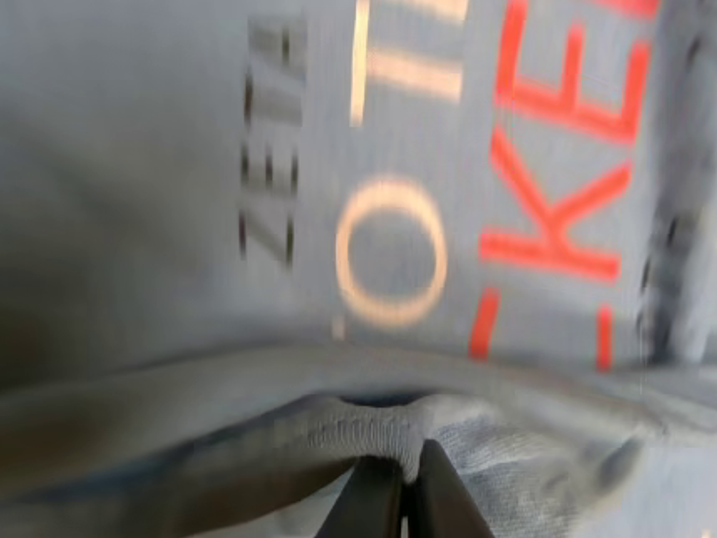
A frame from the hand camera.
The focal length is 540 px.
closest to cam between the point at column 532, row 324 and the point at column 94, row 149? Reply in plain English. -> The point at column 94, row 149 is closer.
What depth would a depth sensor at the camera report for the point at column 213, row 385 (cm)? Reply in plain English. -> Roughly 12 centimeters from the viewpoint.
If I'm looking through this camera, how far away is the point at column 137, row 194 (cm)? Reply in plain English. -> Looks like 12 centimeters.
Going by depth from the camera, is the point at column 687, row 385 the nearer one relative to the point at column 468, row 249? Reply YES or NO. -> NO.
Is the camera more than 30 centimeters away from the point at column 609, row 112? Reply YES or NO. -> NO.
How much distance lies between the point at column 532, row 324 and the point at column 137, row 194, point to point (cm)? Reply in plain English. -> The distance is about 12 centimeters.
